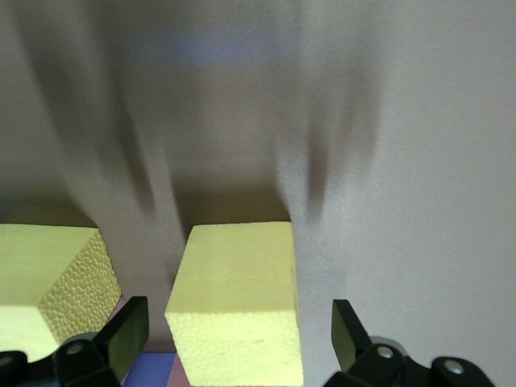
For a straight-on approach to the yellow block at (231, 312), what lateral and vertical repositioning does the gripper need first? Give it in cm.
0.1 centimetres to the left and 1.8 centimetres up
